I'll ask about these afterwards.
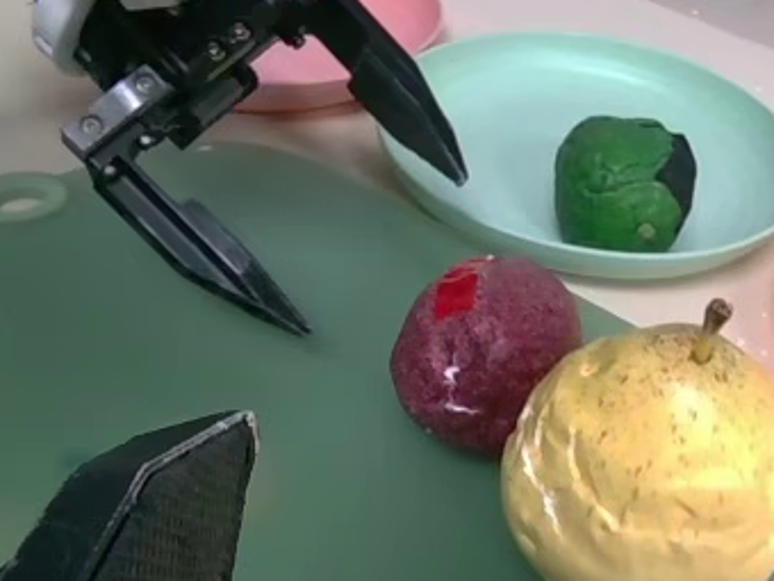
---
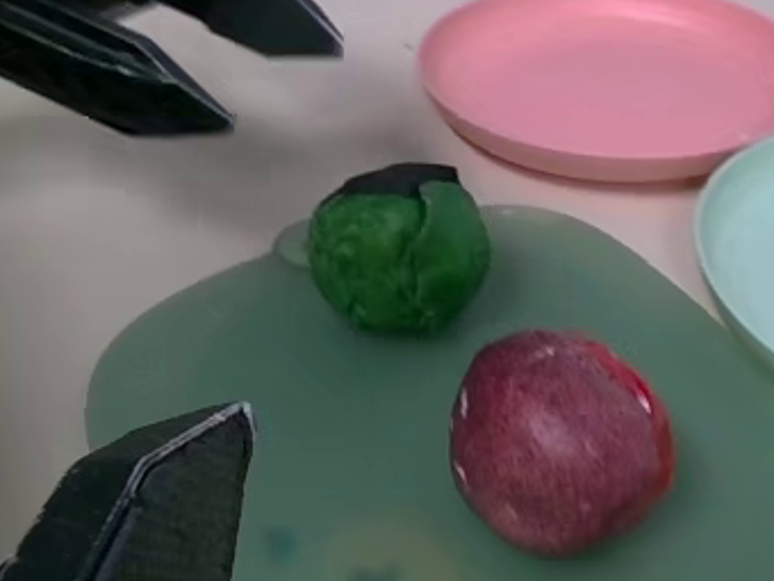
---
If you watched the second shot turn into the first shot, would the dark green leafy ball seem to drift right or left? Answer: right
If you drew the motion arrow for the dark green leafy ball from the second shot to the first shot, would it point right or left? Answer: right
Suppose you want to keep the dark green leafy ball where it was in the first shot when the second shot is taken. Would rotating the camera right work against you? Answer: yes
